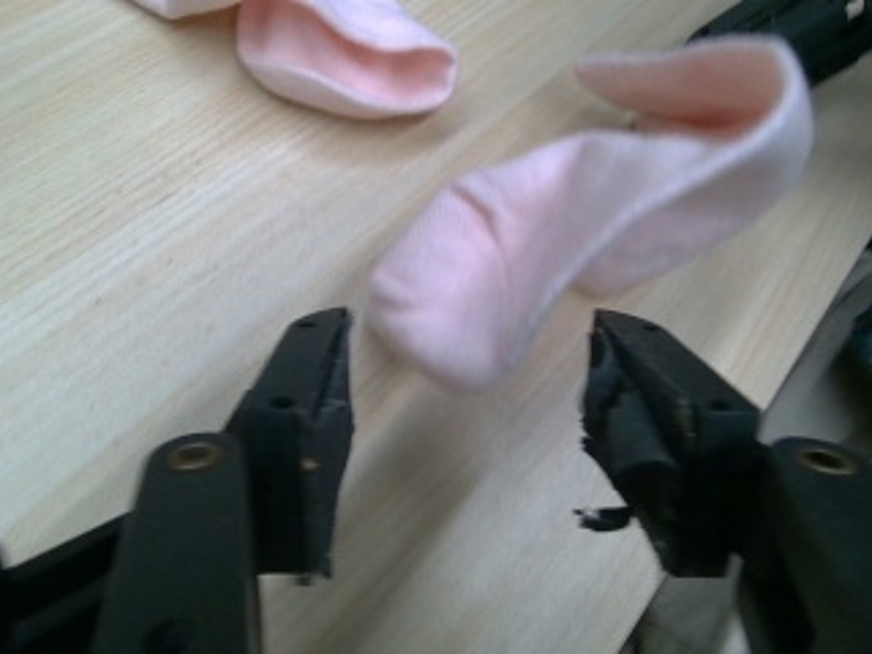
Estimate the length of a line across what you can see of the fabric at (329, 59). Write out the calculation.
Actual span ~ 5.5 cm
Edge pixels: (243, 59), (456, 59)
Apparent span = 456 - 243 = 213 px
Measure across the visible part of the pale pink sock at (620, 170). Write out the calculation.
Actual span ~ 10.3 cm
Edge pixels: (372, 326), (795, 61)
Apparent span = sqrt((795 - 372)**2 + (326 - 61)**2) = 499 px
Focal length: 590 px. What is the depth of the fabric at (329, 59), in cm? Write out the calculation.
Distance = focal length * actual span / apparent span = 590 * 5.5 / 213 = 15.2 cm
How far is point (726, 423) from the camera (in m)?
0.070
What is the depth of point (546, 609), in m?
0.126
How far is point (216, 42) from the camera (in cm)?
16.1
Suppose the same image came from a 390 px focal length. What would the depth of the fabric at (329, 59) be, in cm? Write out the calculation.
Distance = focal length * actual span / apparent span = 390 * 5.5 / 213 = 10.1 cm
